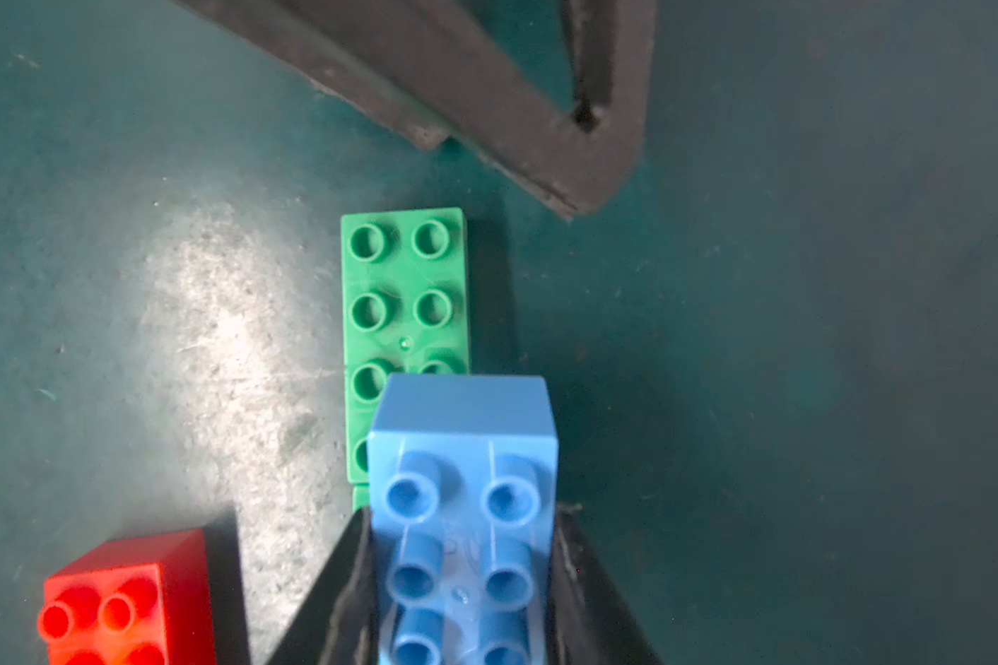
(1) Comparing closeness to the camera, which of these claims is accurate: the green lego brick @ column 407, row 331 is nearer or the blue brick @ column 464, row 434 is nearer?
Solution: the blue brick is nearer
(2) Assuming they are the same real size, which would fill less of this camera's frame, the green lego brick @ column 407, row 331 or the blue brick @ column 464, row 434?
Solution: the green lego brick
(3) Turn the image a quarter turn anticlockwise: which of the blue brick @ column 464, row 434 or the green lego brick @ column 407, row 331 is then nearer the right-hand edge?
Solution: the blue brick
